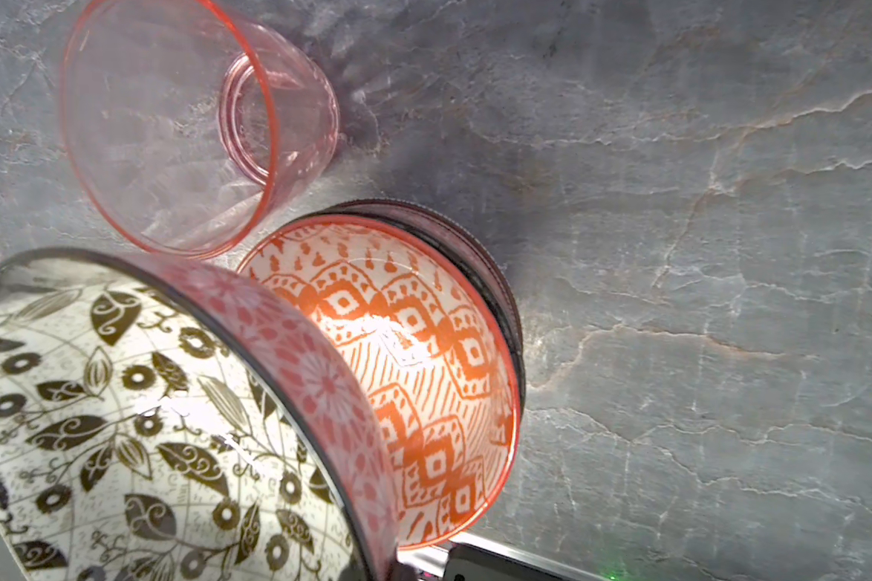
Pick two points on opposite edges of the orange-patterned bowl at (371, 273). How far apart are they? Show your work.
Actual span ≈ 10.2 cm
Edges: (334, 209), (499, 492)
Apparent span = √((499 - 334)² + (492 - 209)²) = 328 px
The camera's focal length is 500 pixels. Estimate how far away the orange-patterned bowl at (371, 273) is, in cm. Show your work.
Distance = focal length × actual span / apparent span = 500 × 10.2 / 328 = 15.5 cm
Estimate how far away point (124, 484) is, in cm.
15.4
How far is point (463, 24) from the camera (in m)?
0.212
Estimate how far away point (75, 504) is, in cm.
14.6
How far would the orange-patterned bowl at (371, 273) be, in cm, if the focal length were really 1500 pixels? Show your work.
Distance = focal length × actual span / apparent span = 1500 × 10.2 / 328 = 46.6 cm
